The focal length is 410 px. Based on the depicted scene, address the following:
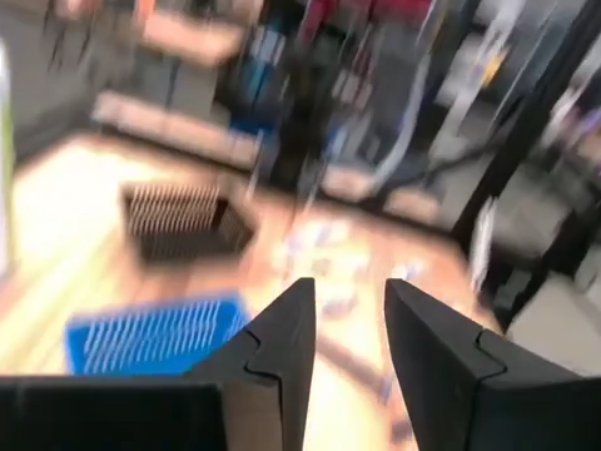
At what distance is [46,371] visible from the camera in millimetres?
346

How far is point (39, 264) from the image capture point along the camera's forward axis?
0.440m

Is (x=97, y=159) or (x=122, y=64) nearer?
(x=97, y=159)

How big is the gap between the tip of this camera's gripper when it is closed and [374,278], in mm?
522

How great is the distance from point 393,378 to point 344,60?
0.396 metres

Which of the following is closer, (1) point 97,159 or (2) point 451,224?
(1) point 97,159

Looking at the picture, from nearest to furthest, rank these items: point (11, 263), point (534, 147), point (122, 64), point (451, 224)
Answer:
point (11, 263) → point (534, 147) → point (451, 224) → point (122, 64)

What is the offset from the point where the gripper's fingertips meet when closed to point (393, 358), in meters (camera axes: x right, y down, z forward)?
(0.008, 0.012, -0.013)

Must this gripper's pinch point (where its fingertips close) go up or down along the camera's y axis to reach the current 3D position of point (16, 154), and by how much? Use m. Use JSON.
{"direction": "up", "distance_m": 0.117}

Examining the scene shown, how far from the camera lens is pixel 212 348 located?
1.364 feet

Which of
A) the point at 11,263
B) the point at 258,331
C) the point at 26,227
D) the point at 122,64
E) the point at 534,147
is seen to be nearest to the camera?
the point at 258,331

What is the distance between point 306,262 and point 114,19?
1893 millimetres

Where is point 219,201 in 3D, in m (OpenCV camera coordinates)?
(-0.116, -0.035, 0.593)

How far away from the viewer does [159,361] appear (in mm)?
384

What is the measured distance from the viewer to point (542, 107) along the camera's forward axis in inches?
25.84

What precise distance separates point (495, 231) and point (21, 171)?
0.854 m

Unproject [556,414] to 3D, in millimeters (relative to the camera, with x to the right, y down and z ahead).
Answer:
(27, 20, 40)

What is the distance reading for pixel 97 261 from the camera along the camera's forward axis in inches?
18.55

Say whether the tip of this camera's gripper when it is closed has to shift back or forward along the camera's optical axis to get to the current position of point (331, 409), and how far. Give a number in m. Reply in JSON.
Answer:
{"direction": "forward", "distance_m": 0.291}

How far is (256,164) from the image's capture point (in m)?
0.767

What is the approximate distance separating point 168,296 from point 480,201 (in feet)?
1.878

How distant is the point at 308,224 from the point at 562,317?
612 millimetres

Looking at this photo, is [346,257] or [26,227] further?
[346,257]

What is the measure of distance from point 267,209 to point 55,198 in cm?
30.5

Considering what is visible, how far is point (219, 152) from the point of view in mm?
790

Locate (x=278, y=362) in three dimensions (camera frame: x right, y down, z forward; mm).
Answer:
(-3, 22, 63)

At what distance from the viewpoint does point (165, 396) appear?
0.035 metres
